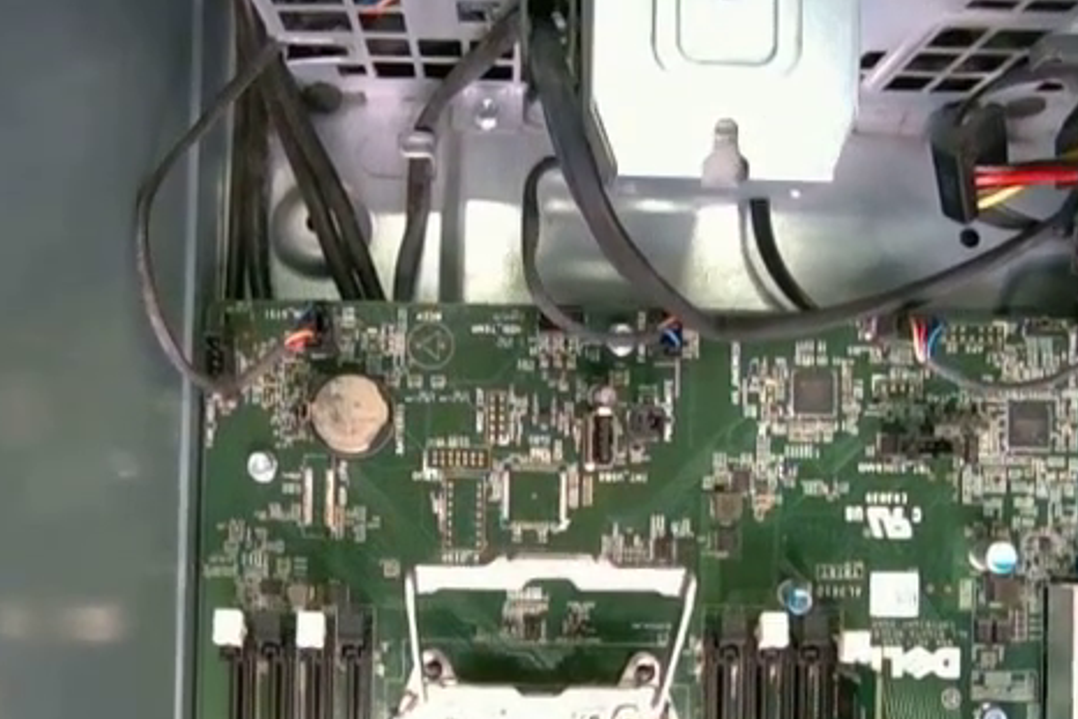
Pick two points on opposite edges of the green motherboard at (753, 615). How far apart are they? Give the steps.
True size ≈ 23.0 cm
Endpoints: (201, 603), (1052, 623)
Size in the image = √((1052 − 201)² + (623 − 603)²) = 851 px
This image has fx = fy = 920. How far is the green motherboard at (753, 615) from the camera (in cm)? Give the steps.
Depth = focal length × true size ÷ size in the image = 920 × 23.0 ÷ 851 = 24.9 cm
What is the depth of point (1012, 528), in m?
0.247
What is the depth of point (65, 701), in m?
0.178
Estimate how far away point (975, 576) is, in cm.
24.7
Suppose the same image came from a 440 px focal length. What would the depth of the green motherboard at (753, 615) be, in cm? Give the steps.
Depth = focal length × true size ÷ size in the image = 440 × 23.0 ÷ 851 = 11.9 cm
